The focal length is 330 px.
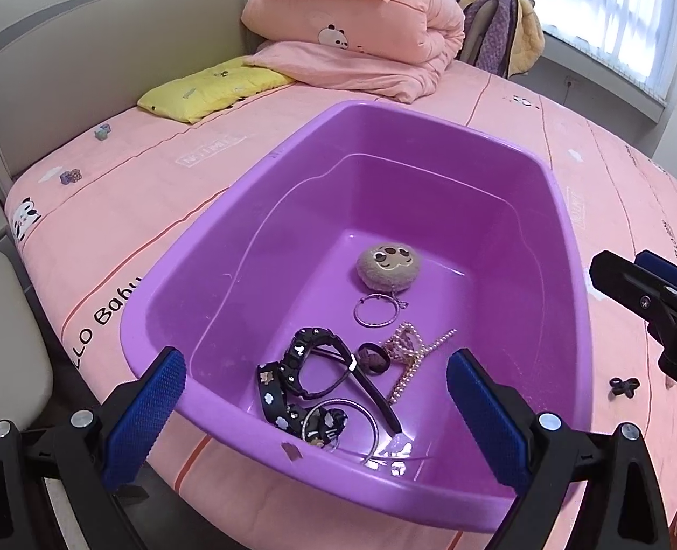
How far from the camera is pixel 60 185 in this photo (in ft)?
1.587

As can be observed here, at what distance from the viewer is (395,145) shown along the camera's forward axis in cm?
36.9

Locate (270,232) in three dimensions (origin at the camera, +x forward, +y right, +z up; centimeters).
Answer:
(27.3, -5.7, 3.5)

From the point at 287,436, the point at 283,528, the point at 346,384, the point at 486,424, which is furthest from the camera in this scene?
the point at 346,384

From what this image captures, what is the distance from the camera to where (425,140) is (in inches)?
13.92

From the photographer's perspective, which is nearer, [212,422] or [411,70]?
[212,422]

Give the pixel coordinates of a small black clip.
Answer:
(622, 387)

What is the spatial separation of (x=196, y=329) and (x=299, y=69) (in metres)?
0.888

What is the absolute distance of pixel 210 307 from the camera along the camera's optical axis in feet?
0.705

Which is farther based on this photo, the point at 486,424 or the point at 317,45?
the point at 317,45

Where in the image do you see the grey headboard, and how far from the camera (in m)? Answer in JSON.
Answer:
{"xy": [102, 38], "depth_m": 0.508}

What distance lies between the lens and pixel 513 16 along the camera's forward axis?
1040mm

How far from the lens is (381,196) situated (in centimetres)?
42.1

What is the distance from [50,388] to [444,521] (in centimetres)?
47.6

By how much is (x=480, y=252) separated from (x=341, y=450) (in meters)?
0.297

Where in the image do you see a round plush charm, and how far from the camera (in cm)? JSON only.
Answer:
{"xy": [390, 265], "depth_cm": 38.2}

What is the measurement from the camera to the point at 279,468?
0.112m

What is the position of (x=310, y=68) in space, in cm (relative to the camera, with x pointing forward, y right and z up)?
(81.8, -7.3, 59.4)

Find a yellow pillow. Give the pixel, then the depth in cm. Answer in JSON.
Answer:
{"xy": [209, 89], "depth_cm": 71.7}

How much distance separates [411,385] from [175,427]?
0.806 ft

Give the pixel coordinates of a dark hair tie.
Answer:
(374, 359)

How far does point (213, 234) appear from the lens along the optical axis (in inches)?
7.69

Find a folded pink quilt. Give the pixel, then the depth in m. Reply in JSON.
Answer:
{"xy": [355, 38], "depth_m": 0.762}
